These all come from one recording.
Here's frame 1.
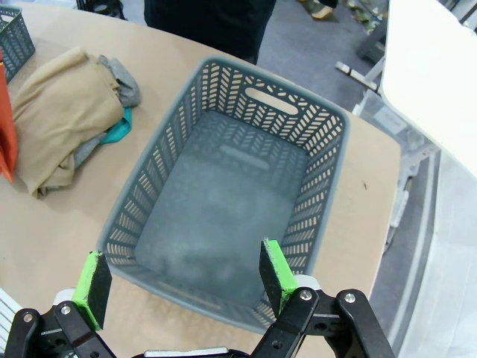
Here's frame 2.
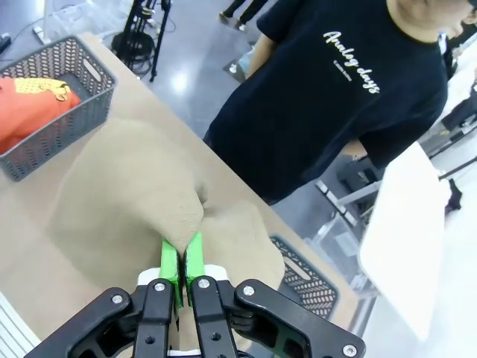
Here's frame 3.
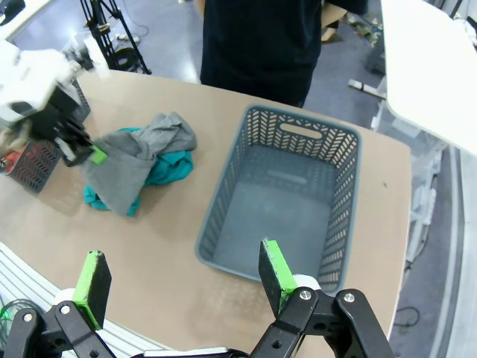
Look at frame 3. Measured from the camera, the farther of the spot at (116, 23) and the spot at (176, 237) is the spot at (116, 23).
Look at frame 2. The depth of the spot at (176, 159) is 6.0 inches.
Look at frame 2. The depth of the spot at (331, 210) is 81.7 inches.
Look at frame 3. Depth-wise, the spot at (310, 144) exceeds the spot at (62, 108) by 9.3 inches.
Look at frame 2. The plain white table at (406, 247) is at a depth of 37.0 inches.
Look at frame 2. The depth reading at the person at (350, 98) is 18.9 inches.
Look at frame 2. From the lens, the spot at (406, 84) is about 16.2 inches away.
